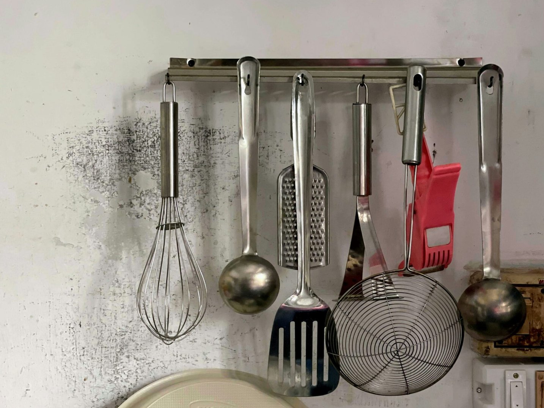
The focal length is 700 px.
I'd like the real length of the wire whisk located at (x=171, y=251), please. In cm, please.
28.5 centimetres
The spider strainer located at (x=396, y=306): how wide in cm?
13.2 centimetres
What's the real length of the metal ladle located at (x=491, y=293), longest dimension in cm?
28.4 centimetres
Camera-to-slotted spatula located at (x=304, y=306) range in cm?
73.7 centimetres
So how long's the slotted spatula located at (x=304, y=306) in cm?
33.9 centimetres
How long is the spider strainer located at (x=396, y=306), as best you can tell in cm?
35.2 centimetres
